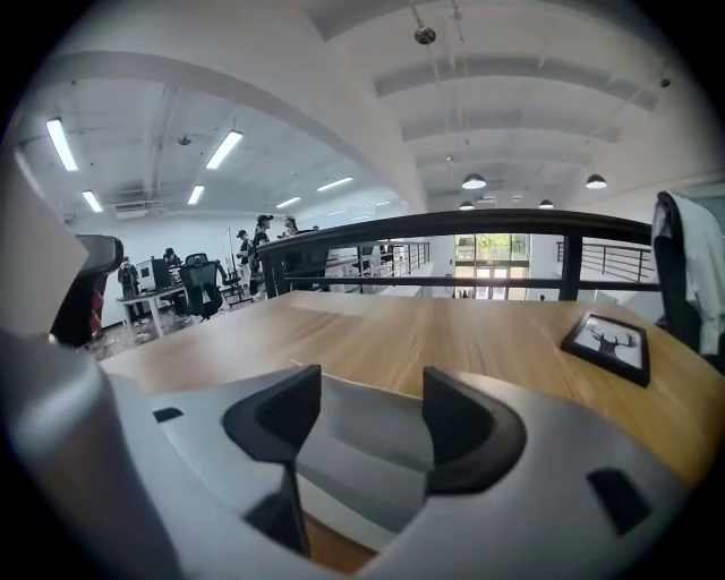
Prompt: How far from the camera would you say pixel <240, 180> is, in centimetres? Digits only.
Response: 429

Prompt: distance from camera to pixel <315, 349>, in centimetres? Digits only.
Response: 28

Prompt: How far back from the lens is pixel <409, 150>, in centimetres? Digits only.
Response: 395

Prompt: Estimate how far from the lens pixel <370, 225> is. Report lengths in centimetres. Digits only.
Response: 64

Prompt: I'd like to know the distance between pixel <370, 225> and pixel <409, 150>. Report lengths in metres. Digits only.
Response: 4.94

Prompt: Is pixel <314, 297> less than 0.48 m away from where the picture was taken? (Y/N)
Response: N

